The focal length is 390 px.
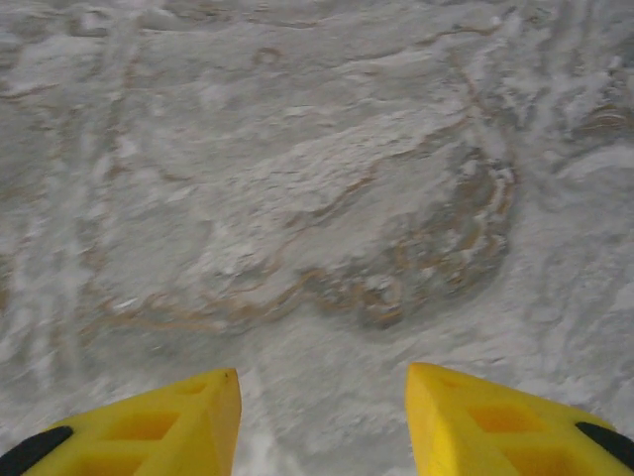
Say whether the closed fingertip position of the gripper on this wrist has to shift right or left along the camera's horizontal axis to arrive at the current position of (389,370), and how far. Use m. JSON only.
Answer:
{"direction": "right", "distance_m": 0.031}

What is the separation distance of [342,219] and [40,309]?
151 mm

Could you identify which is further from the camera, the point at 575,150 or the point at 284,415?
the point at 575,150

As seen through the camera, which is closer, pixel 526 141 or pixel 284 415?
pixel 284 415

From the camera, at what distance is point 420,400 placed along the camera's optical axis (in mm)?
82

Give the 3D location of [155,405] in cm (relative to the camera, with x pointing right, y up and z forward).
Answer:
(-3.1, -3.1, 7.2)

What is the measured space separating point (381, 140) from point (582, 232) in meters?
0.105

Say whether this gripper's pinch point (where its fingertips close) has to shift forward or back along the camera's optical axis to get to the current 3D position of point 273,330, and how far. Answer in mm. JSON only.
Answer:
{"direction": "forward", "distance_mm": 83}

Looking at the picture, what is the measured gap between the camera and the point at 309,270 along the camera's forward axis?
0.596 ft

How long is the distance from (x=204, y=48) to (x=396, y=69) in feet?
0.343

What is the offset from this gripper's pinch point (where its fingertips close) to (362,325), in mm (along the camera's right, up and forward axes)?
(19, -4, 82)

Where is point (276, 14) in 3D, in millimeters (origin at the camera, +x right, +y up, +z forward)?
(-23, 124, 212)

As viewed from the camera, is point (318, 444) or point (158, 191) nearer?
point (318, 444)

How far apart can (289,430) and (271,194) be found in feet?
0.354

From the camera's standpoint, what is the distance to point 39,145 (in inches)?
7.92

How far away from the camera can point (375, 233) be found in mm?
184

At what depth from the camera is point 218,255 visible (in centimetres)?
18.5

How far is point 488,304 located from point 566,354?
39 mm

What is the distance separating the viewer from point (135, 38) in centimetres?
21.3

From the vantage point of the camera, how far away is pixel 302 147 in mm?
195

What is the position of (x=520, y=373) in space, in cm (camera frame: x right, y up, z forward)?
(8.9, -5.9, 16.9)

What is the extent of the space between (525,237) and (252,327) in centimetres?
13.4

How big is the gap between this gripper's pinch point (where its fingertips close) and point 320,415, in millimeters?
86

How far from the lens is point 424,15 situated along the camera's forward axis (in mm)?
208

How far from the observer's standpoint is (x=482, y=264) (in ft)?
0.588
